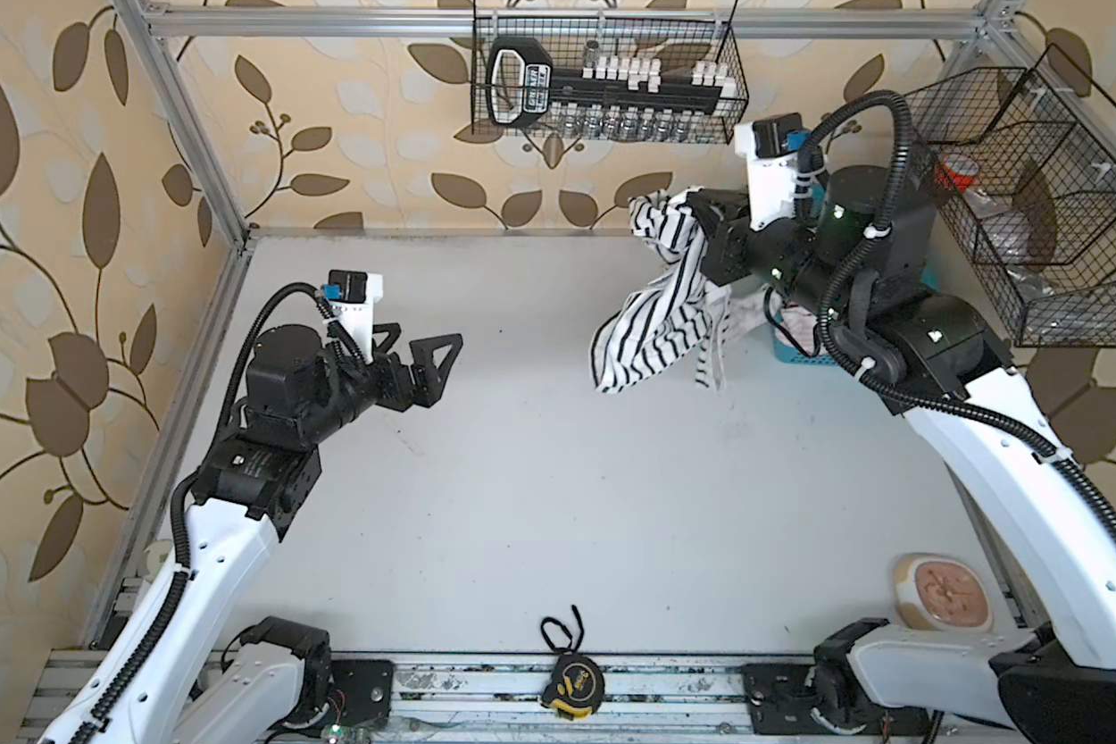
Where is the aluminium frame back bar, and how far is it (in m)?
(145, 23), 0.927 m
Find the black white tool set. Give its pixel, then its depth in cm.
(606, 96), 85.0 cm
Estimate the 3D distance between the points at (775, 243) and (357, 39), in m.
0.701
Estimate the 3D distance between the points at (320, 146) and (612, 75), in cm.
53.5
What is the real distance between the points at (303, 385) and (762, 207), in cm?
41.8
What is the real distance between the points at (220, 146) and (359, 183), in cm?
23.7
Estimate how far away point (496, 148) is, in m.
1.121
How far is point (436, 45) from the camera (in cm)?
98.3
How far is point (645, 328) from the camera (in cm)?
70.1
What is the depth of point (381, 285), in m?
0.659
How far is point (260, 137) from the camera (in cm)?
110.6
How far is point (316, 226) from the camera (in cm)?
126.5
